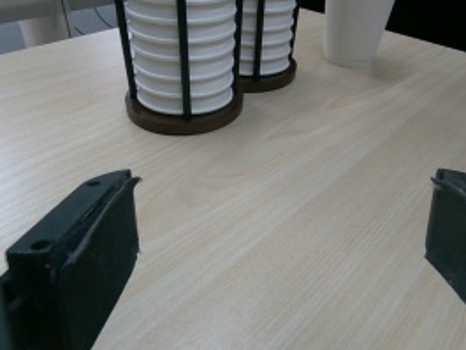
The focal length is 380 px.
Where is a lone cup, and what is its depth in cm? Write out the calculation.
Position in the image: (359, 7)
Edge pixels: (326, 9), (391, 11)
Size in the image = √((391 - 326)² + (11 - 9)²) = 65 px
True size ≈ 6.6 cm
Depth = focal length · true size / size in the image = 380 · 6.6 / 65 = 38.6 cm
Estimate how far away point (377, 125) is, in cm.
32.8
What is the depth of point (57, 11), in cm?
109.3
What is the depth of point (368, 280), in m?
0.202
